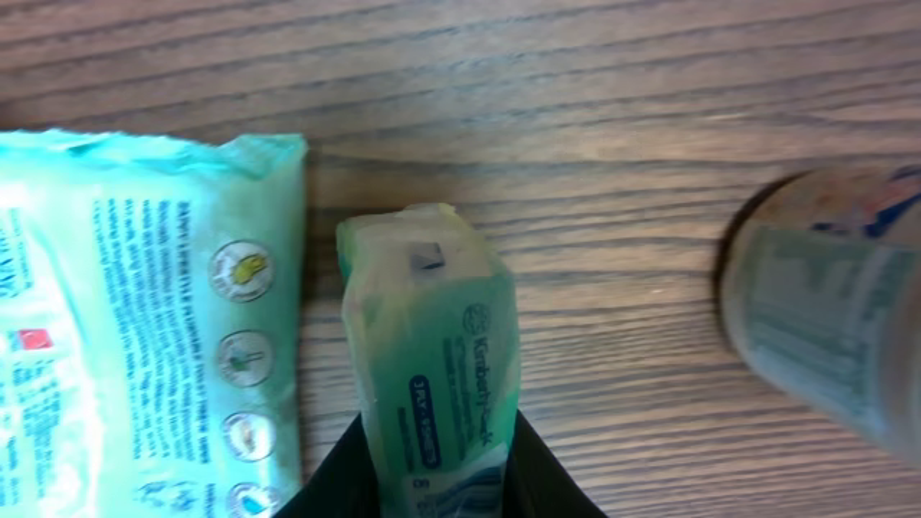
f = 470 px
**Question:** Along the approach axis only, how far from the fingertips to the blurred labelled container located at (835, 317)?
**Answer:** 1.1 cm

**Question:** distance from fingertips to the teal wipes pack located at (144, 317)?
**Answer:** 6.8 cm

**Question:** Estimate how far from the lens the small green tissue pack located at (432, 346) is.
**Answer:** 6.9 cm

**Question:** I want to point straight at the small green tissue pack located at (432, 346). In my camera view, up or down?
**Answer:** up

**Question:** Up or down from the gripper's aim in the wrist cam: how far to the blurred labelled container?
**Answer:** 2.0 cm up

